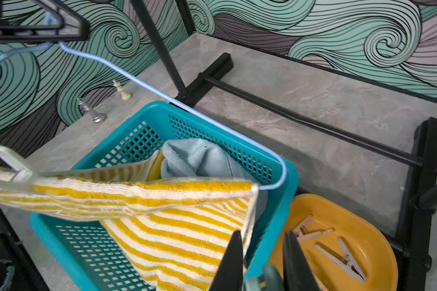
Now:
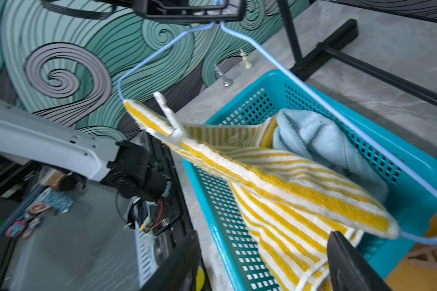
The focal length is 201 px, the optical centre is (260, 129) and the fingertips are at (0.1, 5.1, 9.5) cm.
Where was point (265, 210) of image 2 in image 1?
[160, 248]
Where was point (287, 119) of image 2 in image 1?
[173, 150]
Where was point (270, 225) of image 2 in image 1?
[168, 261]
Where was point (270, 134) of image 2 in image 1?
[157, 168]
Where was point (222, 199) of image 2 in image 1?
[105, 258]
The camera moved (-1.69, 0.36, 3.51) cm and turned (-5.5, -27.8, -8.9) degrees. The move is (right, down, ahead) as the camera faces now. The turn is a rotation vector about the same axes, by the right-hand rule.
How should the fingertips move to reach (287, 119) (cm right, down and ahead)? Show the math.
In image 1: (173, 150)
Lens distortion: small
Without the rotation = (173, 150) rotated by (5.5, 27.8, 8.9) degrees = (275, 124)
Shift in x = 275 - 287 = -12 px
Pixels from centre = 275 - 260 = 15 px
Depth = (focal length × move right - pixels from centre × move ahead) / shift = (201 × (-1.69) - 15 × 3.51) / (-12) = (-339.69 - 52.65) / (-12) = -392.34 / (-12) = 32.7 cm
Right of the camera ≈ 4.5 cm
Down from the camera ≈ -1.5 cm
From the fingertips = (right, down, depth) - fingertips = (4.5, -1.5, 32.7) - (0.1, 5.1, 9.5) = (4.4, -6.6, 23.2) cm
Would the fingertips close on that exact spot? no
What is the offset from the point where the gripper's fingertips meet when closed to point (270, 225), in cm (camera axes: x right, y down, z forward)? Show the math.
In image 1: (168, 261)
Lens distortion: small
Without the rotation = (168, 261) rotated by (5.5, 27.8, 8.9) degrees = (258, 217)
Shift in x = 258 - 270 = -12 px
Pixels from centre = 258 - 260 = -2 px
Depth = (focal length × move right - pixels from centre × move ahead) / shift = (201 × (-1.69) - (-2) × 3.51) / (-12) = (-339.69 - (-7.02)) / (-12) = -332.67 / (-12) = 27.7 cm
Right of the camera ≈ 1.5 cm
Down from the camera ≈ 12.5 cm
From the fingertips = (right, down, depth) - fingertips = (1.5, 12.5, 27.7) - (0.1, 5.1, 9.5) = (1.4, 7.4, 18.2) cm
Would the fingertips close on that exact spot? no
